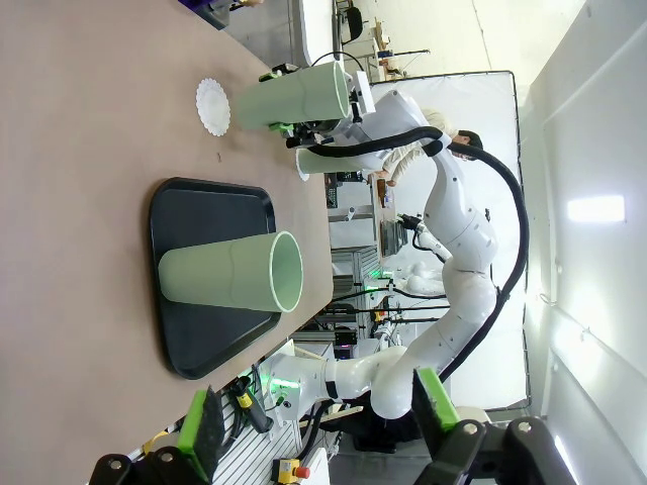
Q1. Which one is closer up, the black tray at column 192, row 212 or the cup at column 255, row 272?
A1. That would be the cup.

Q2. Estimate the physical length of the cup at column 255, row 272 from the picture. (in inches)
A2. 6.6 inches or so.

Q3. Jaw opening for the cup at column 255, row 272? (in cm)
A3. I'd estimate 7.0 centimetres.

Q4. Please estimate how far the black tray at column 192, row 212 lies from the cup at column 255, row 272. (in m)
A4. That's roughly 0.191 metres.

